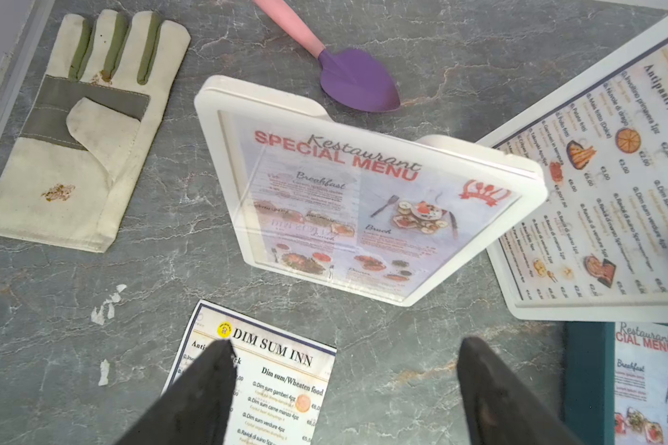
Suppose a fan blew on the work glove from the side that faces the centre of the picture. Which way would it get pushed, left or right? left
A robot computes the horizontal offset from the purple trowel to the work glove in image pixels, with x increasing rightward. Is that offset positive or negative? negative
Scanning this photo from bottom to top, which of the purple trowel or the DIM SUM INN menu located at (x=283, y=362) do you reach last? the purple trowel
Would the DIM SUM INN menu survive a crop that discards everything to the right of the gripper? yes
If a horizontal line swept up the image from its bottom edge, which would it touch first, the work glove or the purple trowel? the work glove
